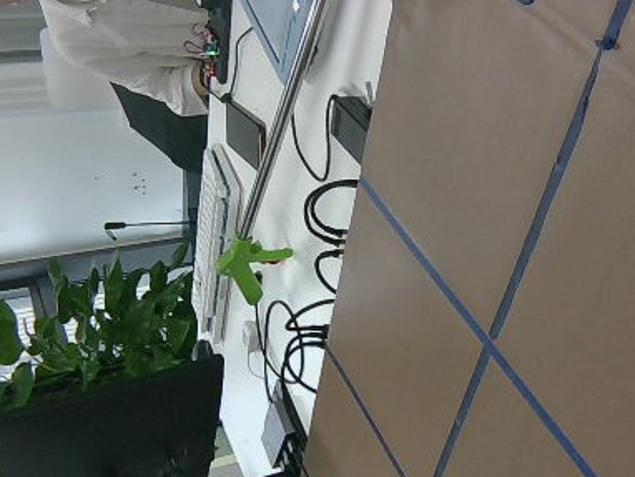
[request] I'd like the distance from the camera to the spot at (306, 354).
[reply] Around 107.4 cm.
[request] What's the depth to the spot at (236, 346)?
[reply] That's 150.5 cm.
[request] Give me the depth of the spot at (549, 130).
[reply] Around 50.5 cm.
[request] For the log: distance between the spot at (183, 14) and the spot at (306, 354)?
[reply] About 81.4 cm.
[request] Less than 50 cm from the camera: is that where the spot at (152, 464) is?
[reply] no
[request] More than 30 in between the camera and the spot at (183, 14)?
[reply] yes
